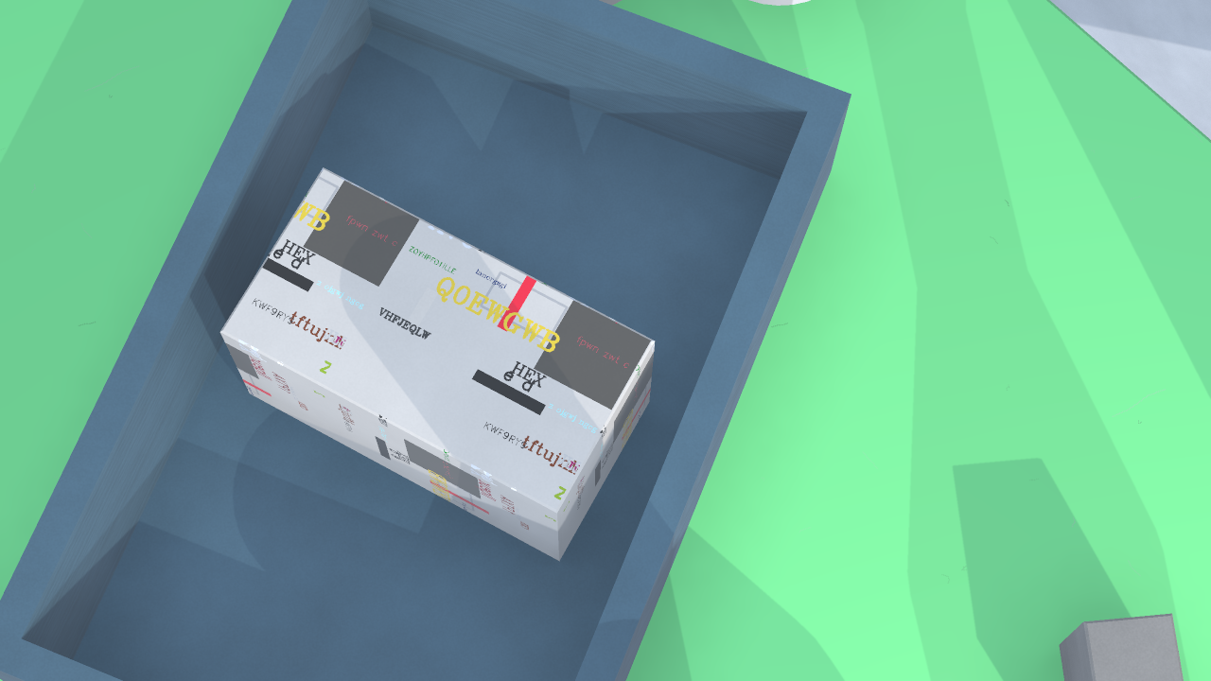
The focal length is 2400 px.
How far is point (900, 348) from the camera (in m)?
0.908
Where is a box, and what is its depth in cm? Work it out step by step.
Pixel: (441, 362)
Edge pixels: (262, 264), (617, 456)
Apparent size = √((617 − 262)² + (456 − 264)²) = 404 px
Actual size ≈ 14.4 cm
Depth = focal length × actual size ÷ apparent size = 2400 × 14.4 ÷ 404 = 85.5 cm
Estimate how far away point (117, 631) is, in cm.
87.0
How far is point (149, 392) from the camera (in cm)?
83.4
